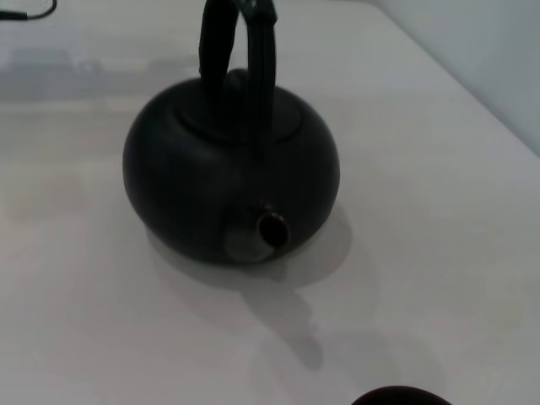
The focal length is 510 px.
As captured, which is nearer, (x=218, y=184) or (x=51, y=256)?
(x=218, y=184)

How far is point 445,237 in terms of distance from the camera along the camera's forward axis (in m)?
0.366

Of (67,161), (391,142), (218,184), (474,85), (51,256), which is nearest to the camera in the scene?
(218,184)

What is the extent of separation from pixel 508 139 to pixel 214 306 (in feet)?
1.117

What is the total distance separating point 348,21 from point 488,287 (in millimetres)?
433

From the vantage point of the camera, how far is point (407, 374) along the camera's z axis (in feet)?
0.907

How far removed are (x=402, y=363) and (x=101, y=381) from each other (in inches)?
6.15

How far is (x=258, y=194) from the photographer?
0.849 feet

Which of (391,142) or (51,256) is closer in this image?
(51,256)

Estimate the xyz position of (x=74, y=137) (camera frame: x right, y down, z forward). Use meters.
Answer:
(-0.152, -0.051, 0.389)

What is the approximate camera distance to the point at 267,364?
0.268 meters

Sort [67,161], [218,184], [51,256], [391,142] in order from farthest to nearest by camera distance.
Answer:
1. [391,142]
2. [67,161]
3. [51,256]
4. [218,184]

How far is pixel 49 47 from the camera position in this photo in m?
0.485

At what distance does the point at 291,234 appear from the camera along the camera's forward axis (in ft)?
0.933

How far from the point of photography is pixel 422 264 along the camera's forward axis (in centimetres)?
34.2

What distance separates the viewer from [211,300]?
0.963 feet

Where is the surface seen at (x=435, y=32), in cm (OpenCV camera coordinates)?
(18.2, -19.5, 58.6)

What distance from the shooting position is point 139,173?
0.911 feet

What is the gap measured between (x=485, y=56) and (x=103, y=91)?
36.9 cm

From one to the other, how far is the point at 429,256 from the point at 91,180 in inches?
9.38

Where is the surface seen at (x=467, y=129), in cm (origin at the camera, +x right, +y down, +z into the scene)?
(18.1, -7.1, 48.8)

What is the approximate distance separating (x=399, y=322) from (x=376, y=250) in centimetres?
5.9

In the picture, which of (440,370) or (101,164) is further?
(101,164)
